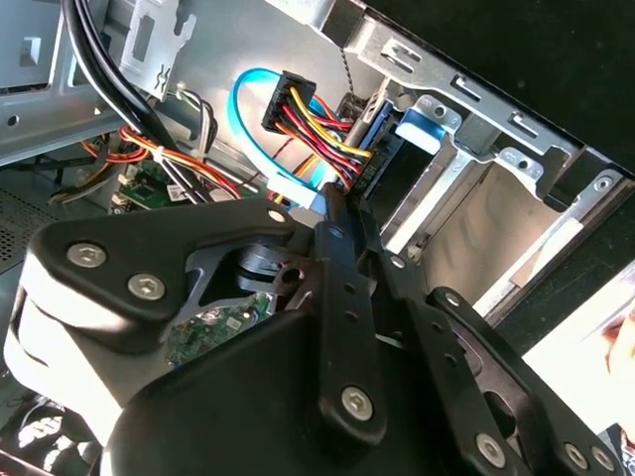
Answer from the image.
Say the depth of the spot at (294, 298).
103 millimeters.
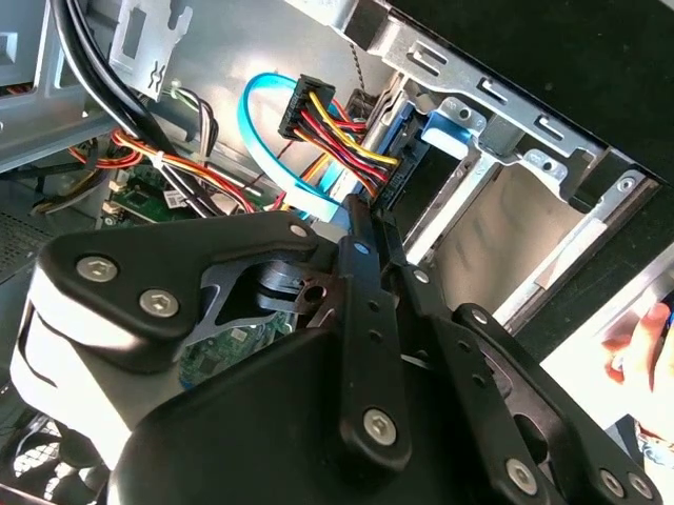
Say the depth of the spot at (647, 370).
321 millimeters.
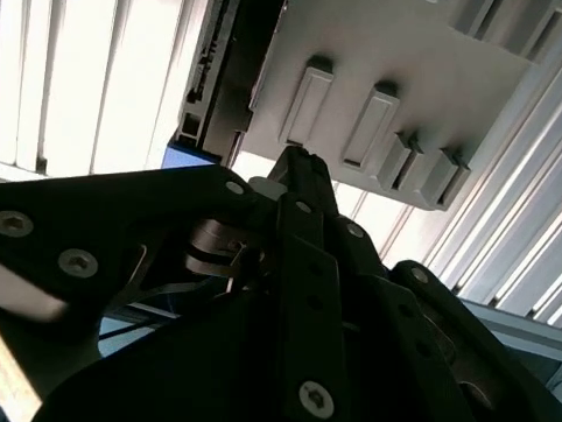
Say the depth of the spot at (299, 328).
77 millimeters.
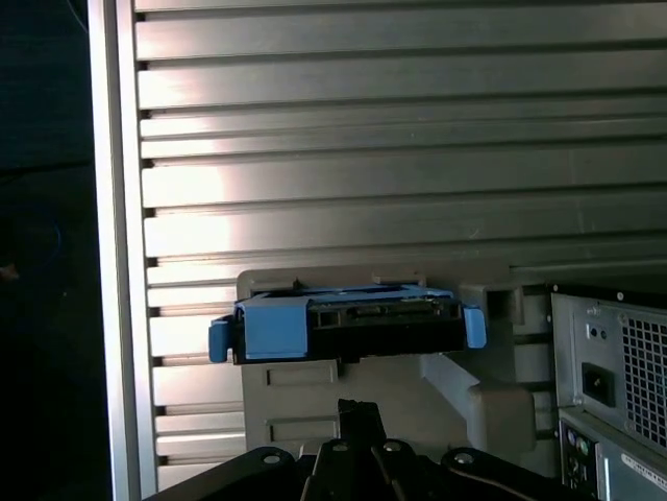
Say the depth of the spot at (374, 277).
322 millimeters.
